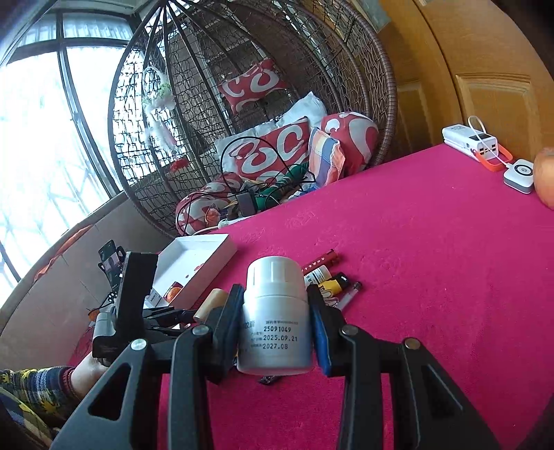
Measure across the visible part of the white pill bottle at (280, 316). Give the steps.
True span ≈ 2.9 cm
Endpoints: (242, 316), (309, 316)
Apparent span = 309 - 242 = 67 px
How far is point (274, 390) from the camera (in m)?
0.160
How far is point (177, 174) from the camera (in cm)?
86.6
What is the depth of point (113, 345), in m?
0.129
